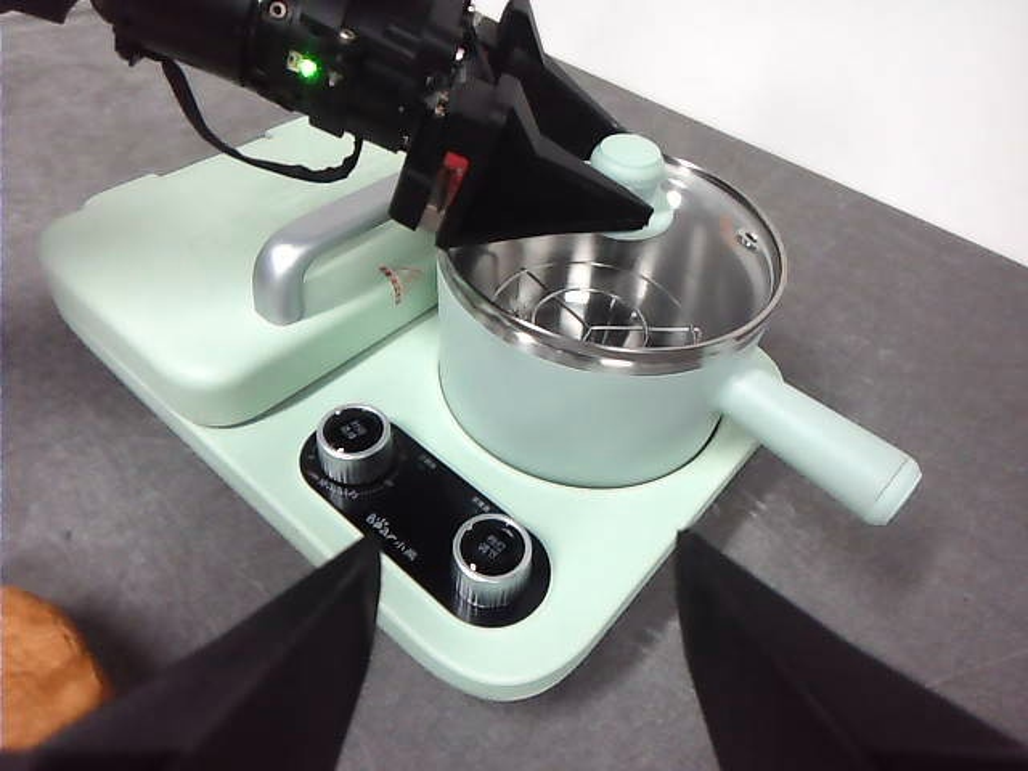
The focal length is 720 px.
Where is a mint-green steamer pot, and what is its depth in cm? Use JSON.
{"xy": [598, 352], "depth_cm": 28.2}
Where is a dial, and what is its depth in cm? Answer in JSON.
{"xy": [355, 432], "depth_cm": 32.9}
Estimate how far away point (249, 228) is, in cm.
40.1
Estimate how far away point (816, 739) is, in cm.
7.4
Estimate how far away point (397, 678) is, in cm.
33.0
